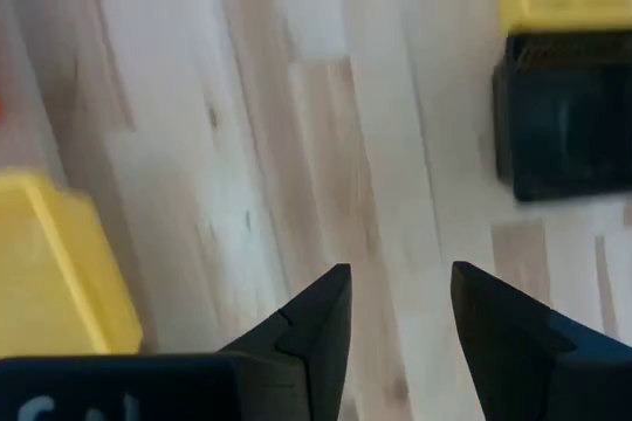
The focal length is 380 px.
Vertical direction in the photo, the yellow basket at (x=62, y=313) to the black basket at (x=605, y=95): up.
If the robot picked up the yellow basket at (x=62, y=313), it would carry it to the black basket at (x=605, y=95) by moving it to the right in the frame.
